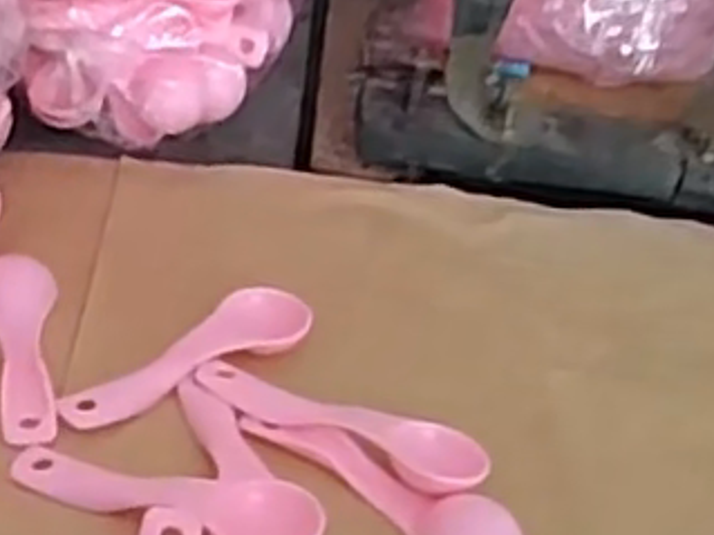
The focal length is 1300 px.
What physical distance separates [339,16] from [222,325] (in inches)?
12.94

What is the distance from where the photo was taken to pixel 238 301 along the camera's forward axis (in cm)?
52.7

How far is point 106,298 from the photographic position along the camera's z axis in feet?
1.764

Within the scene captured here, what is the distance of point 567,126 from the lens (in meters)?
0.667

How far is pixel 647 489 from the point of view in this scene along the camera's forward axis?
0.481m

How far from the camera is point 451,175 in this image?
650 mm

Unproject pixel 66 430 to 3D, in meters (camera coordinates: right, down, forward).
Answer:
(-0.106, 0.059, 0.464)

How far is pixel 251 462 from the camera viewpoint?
1.480 feet

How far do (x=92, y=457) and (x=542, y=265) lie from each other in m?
0.231

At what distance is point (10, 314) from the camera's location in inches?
20.19

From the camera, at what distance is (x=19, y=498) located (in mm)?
437

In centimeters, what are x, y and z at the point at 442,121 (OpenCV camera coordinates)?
(4.0, -7.0, 64.9)

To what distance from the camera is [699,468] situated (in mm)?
493

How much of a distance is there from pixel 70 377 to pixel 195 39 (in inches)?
7.88

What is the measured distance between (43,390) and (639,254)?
28.2 cm

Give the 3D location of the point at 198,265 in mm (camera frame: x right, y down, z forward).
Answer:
(-70, -1, 568)

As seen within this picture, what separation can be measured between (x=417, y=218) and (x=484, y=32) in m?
0.113

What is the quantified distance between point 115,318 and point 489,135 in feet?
0.718
